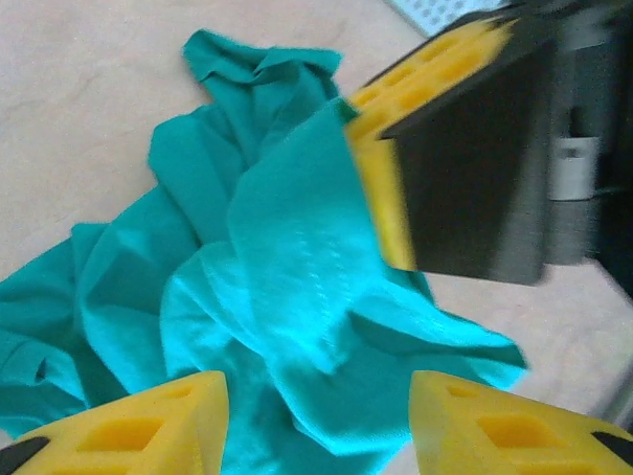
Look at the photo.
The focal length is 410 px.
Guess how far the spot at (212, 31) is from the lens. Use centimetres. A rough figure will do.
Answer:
38 centimetres.
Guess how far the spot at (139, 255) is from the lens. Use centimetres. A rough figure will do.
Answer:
24 centimetres.
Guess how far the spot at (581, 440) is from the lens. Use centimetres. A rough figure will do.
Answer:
6 centimetres.
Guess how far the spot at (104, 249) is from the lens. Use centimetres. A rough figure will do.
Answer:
23 centimetres.
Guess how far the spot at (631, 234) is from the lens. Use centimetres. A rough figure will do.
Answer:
9 centimetres.
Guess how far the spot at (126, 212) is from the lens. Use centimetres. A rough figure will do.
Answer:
25 centimetres.
